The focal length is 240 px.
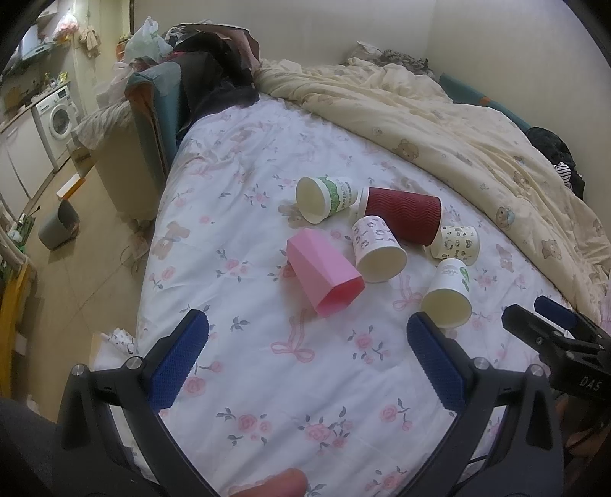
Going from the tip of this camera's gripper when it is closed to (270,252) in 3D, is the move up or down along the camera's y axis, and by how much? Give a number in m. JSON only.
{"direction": "up", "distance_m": 0.025}

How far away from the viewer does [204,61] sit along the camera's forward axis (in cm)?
58.5

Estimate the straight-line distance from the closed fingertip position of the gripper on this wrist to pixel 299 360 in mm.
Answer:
134

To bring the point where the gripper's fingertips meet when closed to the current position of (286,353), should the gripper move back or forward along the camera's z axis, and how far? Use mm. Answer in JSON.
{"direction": "forward", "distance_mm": 103}

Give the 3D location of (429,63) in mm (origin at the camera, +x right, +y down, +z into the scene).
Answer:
(884, -1308, 1140)

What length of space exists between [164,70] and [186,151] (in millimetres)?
205

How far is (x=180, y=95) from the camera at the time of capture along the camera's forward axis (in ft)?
1.391

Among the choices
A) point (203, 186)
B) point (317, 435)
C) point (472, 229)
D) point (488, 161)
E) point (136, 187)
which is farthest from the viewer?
point (136, 187)

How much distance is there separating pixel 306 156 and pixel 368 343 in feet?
1.273

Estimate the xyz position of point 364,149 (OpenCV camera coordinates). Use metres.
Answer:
(0.145, -0.240, 0.543)

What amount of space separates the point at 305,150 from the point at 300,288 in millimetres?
338

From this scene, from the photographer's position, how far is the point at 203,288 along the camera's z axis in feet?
0.860

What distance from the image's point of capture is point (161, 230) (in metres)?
0.303

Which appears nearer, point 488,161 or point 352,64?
point 488,161

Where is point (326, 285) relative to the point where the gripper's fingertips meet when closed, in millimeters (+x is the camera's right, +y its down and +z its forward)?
(20, 6, 103)

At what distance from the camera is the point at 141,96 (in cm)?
30.1

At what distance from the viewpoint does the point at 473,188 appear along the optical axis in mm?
421

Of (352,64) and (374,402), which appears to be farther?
(352,64)

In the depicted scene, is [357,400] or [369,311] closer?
[357,400]

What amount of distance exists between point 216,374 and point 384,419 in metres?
0.183

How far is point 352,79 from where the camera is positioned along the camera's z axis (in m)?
0.953

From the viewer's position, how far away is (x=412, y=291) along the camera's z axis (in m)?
0.303

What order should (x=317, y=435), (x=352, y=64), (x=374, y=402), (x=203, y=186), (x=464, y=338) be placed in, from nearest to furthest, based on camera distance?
(x=317, y=435), (x=374, y=402), (x=464, y=338), (x=203, y=186), (x=352, y=64)

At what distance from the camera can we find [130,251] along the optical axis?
0.826 metres

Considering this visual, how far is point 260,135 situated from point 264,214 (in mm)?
265

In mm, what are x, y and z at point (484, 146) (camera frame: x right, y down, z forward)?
(581, -321, 556)

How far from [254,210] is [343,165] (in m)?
0.237
